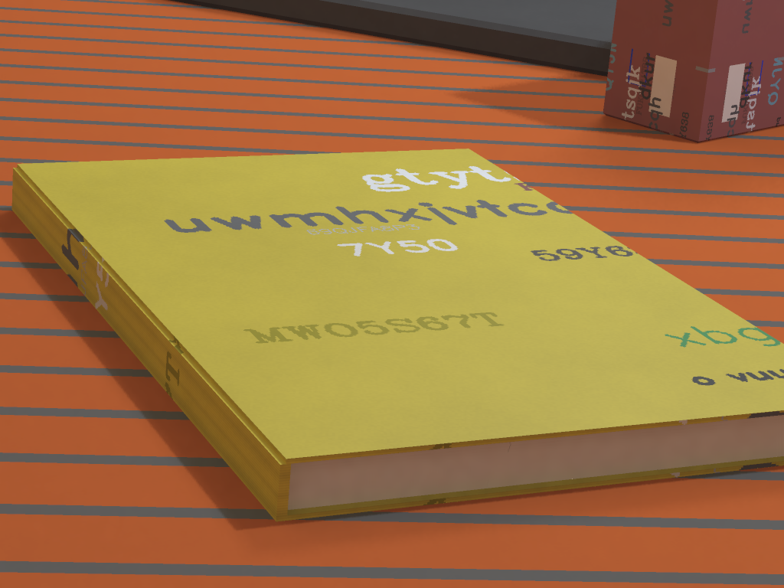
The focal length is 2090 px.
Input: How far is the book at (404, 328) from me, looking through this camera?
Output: 42.7 cm.
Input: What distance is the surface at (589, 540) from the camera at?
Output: 36.6 cm.
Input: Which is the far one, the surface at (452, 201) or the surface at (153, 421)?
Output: The surface at (452, 201).
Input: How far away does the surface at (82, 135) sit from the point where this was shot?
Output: 58.9 cm.
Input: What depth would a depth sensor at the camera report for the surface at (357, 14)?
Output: 74.8 cm.
